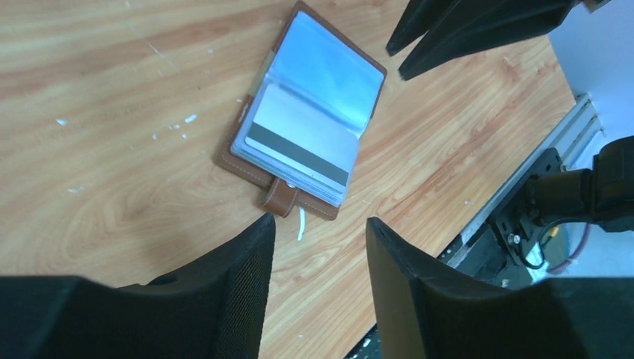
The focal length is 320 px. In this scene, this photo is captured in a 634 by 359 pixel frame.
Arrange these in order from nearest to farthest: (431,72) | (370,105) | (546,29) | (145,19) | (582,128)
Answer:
(546,29), (145,19), (370,105), (431,72), (582,128)

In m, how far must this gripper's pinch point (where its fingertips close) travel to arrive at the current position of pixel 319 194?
0.097

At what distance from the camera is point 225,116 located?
232 mm

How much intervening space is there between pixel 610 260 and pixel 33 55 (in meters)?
0.735

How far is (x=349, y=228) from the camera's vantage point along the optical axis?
10.63 inches

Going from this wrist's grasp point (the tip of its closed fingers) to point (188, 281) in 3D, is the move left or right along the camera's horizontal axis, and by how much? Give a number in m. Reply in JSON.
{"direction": "left", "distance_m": 0.031}

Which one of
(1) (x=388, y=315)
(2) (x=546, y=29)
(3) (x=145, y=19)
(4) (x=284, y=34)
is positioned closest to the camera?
(1) (x=388, y=315)

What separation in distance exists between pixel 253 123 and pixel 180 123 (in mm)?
48

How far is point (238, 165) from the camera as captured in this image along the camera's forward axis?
22.4 cm

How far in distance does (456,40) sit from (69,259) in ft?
0.774

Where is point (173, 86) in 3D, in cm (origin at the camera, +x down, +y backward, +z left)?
(-6.5, -21.7, 10.0)

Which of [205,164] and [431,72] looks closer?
[205,164]

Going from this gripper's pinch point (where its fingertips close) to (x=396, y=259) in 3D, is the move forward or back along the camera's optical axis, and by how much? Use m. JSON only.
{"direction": "back", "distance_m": 0.055}

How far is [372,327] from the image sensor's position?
10.61 inches

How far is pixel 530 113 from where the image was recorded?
0.459 metres

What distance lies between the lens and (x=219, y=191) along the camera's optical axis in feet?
0.726

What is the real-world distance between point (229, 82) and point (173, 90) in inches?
1.55

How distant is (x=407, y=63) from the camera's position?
0.175 metres

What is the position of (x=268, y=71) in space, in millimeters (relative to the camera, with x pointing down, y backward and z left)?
(-83, -242, 40)

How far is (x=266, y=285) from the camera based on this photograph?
125mm

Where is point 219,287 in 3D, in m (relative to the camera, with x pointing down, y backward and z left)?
(0.023, -0.071, 0.023)

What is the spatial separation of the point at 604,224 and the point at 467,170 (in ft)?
0.471

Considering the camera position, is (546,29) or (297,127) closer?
(546,29)

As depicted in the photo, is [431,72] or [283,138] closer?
[283,138]

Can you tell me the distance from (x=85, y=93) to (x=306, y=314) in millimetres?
205

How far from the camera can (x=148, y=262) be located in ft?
0.634

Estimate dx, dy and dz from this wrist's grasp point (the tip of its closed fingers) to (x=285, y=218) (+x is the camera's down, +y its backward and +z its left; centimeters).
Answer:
(0.8, -9.4, 2.7)
